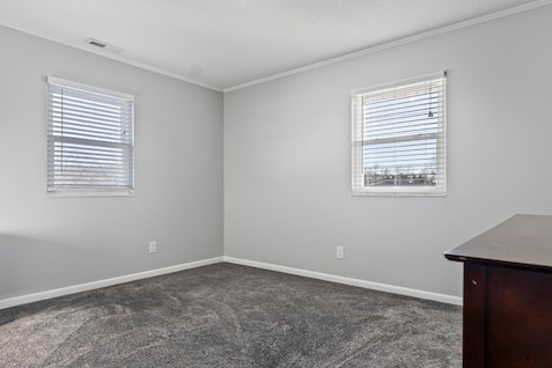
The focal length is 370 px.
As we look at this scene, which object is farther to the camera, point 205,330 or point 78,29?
point 78,29

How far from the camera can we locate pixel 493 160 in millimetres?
3116

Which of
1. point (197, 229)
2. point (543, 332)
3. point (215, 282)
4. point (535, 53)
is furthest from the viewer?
point (197, 229)

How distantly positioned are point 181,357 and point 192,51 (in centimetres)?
282

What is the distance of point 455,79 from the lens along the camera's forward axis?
10.8 ft

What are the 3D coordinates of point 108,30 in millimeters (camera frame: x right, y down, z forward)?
(-1448, -1314, 3094)

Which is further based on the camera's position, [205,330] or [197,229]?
[197,229]

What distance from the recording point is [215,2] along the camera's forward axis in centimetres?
272

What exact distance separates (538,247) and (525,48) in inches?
99.6

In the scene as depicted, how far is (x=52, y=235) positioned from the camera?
3.14m

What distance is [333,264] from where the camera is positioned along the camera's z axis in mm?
3945

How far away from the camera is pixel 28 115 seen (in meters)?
3.02

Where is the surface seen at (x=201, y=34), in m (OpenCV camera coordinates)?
(-0.66, -1.31, 3.24)

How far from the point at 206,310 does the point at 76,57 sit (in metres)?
2.64

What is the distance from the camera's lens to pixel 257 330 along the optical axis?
8.26 ft

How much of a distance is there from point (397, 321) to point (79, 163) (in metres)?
3.10

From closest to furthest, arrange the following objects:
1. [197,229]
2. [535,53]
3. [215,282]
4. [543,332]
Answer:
1. [543,332]
2. [535,53]
3. [215,282]
4. [197,229]

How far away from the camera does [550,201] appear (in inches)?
114

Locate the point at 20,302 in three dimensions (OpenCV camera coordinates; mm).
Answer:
(-2158, 998, 2877)

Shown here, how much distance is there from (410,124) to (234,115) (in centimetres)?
225

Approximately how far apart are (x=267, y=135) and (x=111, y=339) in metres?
2.90

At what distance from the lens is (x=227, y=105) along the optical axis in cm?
494

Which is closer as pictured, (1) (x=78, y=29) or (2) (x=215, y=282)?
(1) (x=78, y=29)
